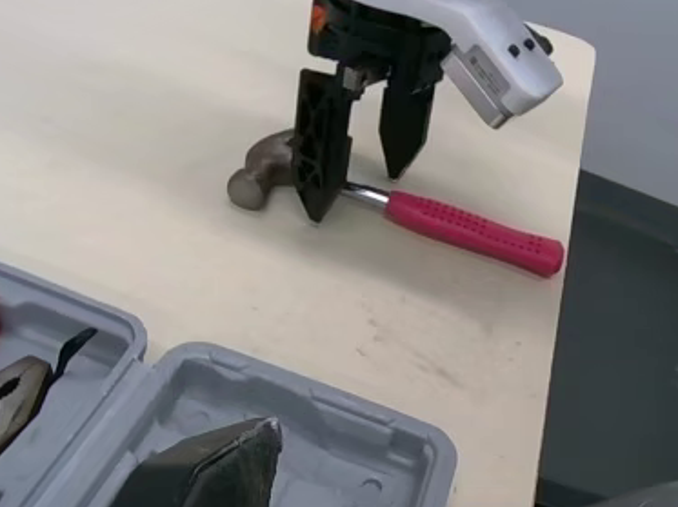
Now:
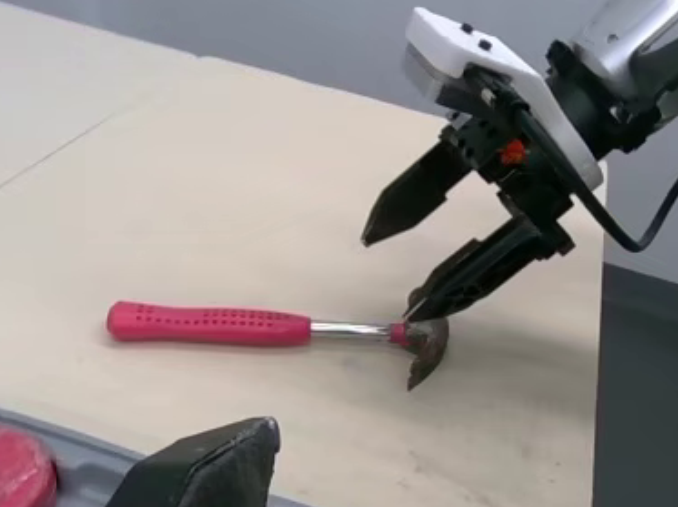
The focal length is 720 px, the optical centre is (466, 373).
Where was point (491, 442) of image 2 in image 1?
[453, 317]
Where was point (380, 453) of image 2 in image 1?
[339, 318]
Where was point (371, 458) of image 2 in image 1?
[329, 323]
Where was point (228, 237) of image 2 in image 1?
[189, 86]
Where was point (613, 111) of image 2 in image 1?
moved
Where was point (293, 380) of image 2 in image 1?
[252, 239]
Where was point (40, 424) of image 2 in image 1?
out of view
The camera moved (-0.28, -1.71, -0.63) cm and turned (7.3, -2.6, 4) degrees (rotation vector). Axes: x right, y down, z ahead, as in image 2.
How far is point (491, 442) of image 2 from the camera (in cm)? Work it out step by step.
Same point in image 1: (453, 317)
Lens distortion: small
Corrected for the turn = (453, 317) rotated by (-7.3, 2.6, -4) degrees = (485, 409)
Disparity in y = 409 − 442 = -33 px
Pixels from centre = 409 − 373 = 36 px
Depth = (focal length × move down − pixels from centre × move ahead) ÷ disparity = (720 × (-1.71) − 36 × (-0.63)) ÷ (-33) = (-1231.2 − (-22.68)) ÷ (-33) = -1208.52 ÷ (-33) = 36.6 cm
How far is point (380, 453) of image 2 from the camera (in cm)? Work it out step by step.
Same point in image 1: (339, 318)
Lens distortion: small
Corrected for the turn = (339, 318) rotated by (-7.3, 2.6, -4) degrees = (372, 418)
Disparity in y = 418 − 453 = -35 px
Pixels from centre = 418 − 373 = 45 px
Depth = (focal length × move down − pixels from centre × move ahead) ÷ disparity = (720 × (-1.71) − 45 × (-0.63)) ÷ (-35) = (-1231.2 − (-28.35)) ÷ (-35) = -1202.85 ÷ (-35) = 34.4 cm
